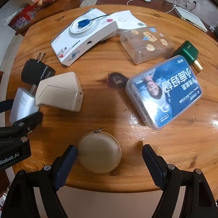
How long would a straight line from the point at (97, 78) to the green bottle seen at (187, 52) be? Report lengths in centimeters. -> 12.3
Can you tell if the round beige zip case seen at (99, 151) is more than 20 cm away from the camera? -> no
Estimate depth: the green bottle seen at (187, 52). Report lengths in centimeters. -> 8.7
